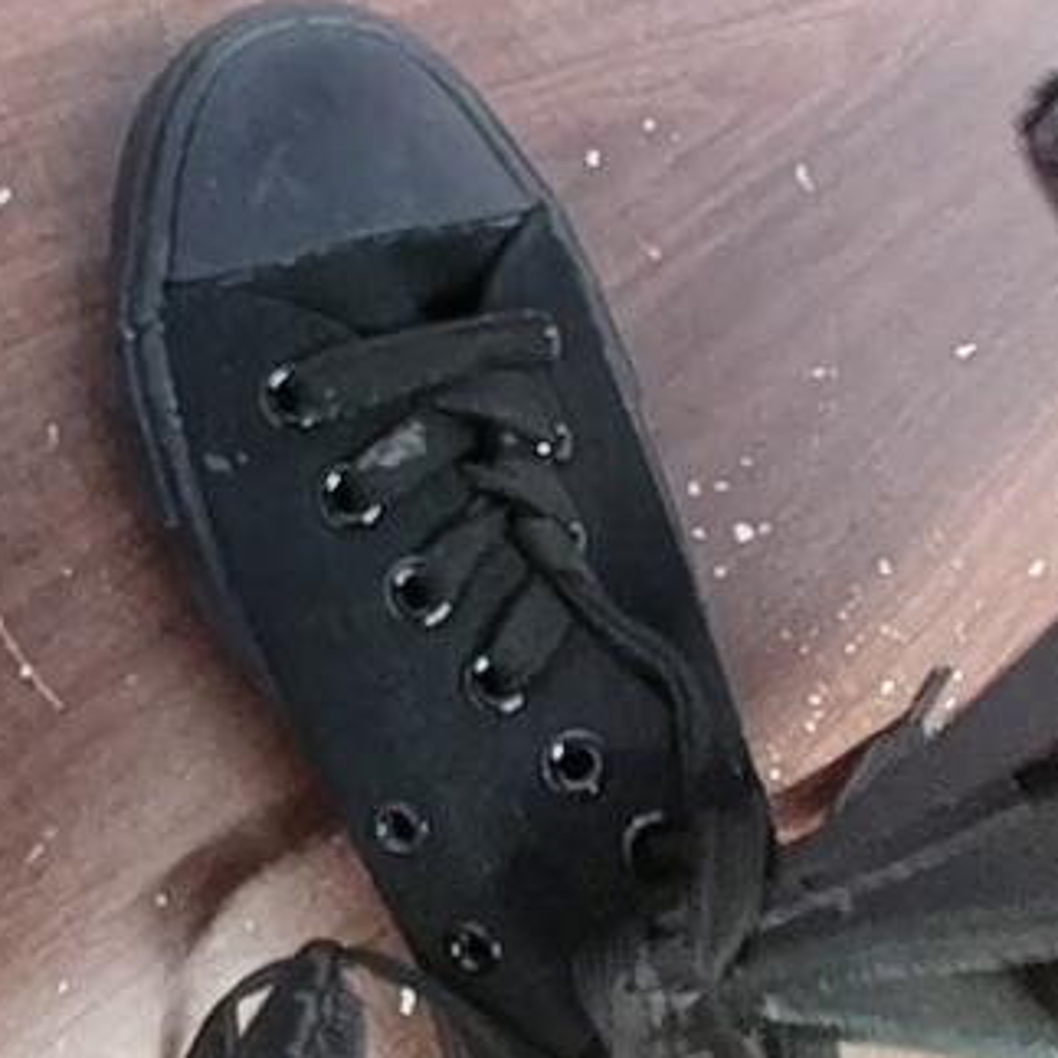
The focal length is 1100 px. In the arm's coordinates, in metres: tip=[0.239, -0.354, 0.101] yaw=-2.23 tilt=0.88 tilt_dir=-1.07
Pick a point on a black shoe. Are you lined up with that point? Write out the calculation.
Black shoe: at (411, 499)
Spot straight below the gripper: (254, 906)
Error right in the image ≈ 0.008 m
Error up in the image ≈ 0.061 m
Image right, in the arm's axes = (cos(yaw), sin(yaw)) = (cos(-2.23), sin(-2.23)) = (-0.612, -0.790)
Image up, in the arm's axes = (-sin(yaw), cos(yaw)) = (0.790, -0.612)
Move = error right × image right + error up × image up = 0.008 × (-0.612, -0.790) + 0.061 × (0.790, -0.612) = (0.043, -0.044) m
Target = tip + move = (0.239, -0.354) + (0.043, -0.044) = (0.282, -0.398) m
Distance to move = √(0.043² + (-0.044)²) = 0.062 m
Lined up (within 0.02 m)? 0.062 ≥ 0.02, so no
